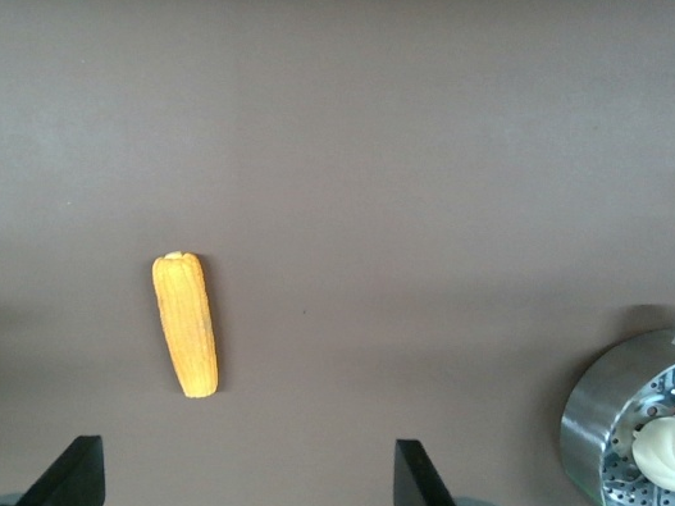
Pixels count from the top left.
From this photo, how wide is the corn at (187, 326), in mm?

50

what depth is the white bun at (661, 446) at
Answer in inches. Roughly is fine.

21

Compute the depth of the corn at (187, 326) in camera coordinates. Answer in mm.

499

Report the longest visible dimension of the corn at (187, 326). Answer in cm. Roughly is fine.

15

